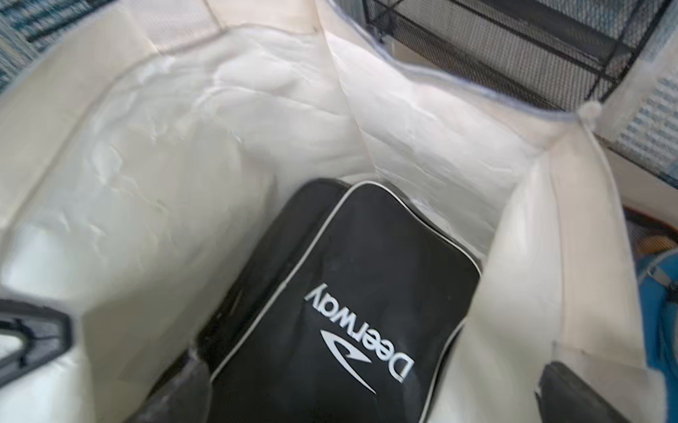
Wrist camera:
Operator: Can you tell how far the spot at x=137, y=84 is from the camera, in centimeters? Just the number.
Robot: 20.4
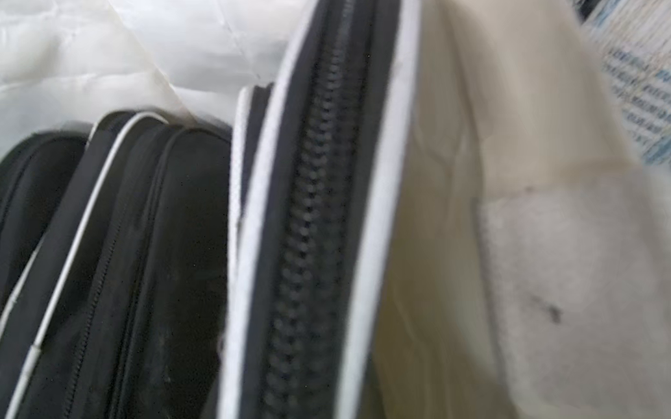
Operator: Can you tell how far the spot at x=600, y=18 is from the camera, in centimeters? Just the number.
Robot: 35.7
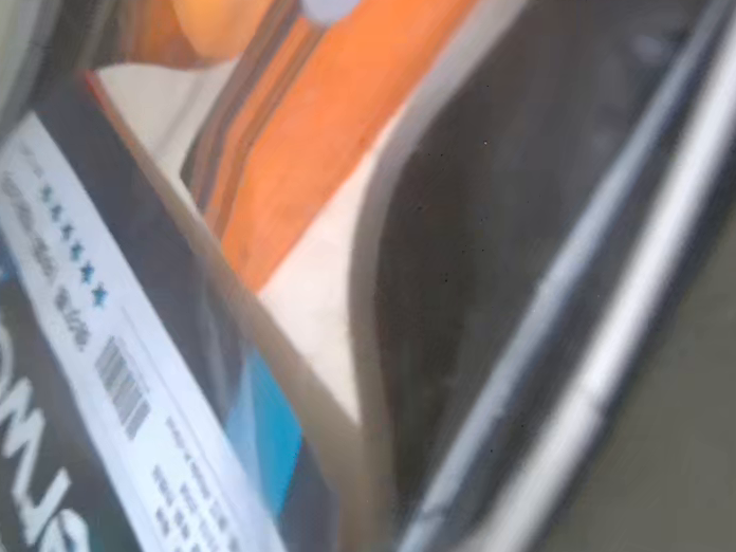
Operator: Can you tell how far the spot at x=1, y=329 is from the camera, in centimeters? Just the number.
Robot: 13.6
